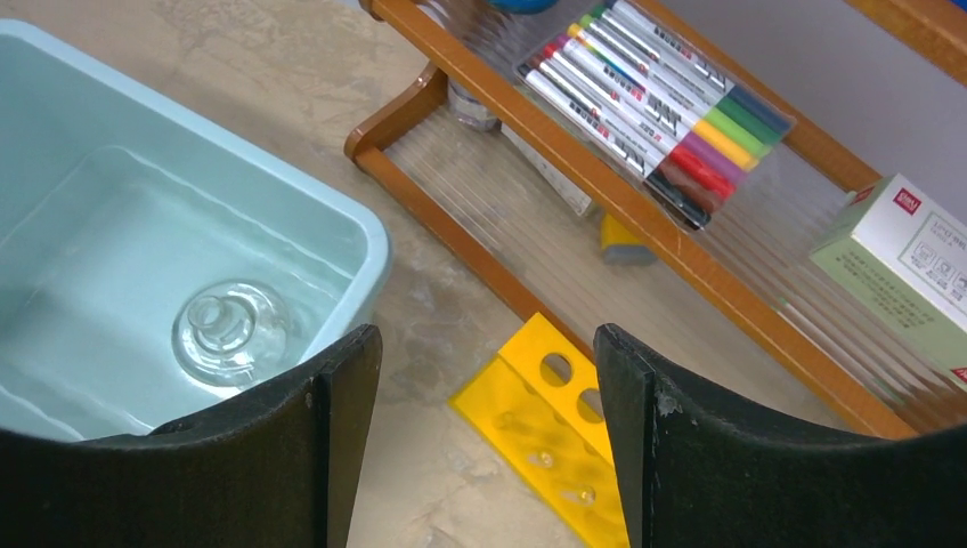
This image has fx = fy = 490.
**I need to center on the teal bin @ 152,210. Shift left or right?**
Hmm, left.

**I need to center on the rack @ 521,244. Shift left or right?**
Hmm, right.

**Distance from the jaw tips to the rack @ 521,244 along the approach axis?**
8.3 in in the pointing direction.

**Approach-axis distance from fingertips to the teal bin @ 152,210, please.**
Roughly 8.6 in ahead of the tips.

